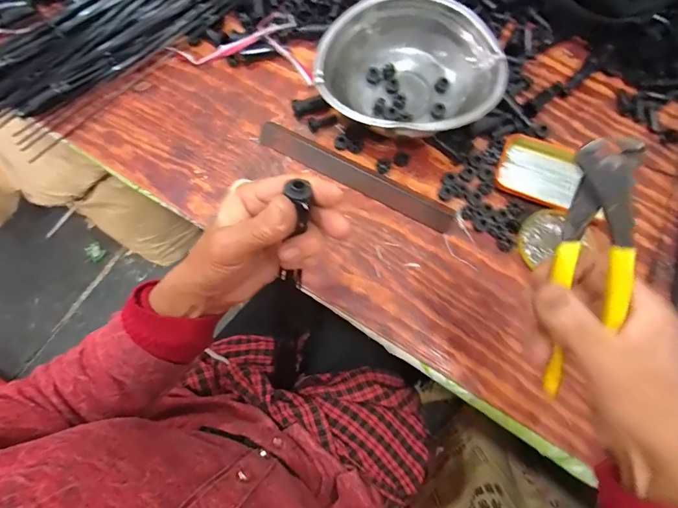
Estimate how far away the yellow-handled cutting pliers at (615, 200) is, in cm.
22.5
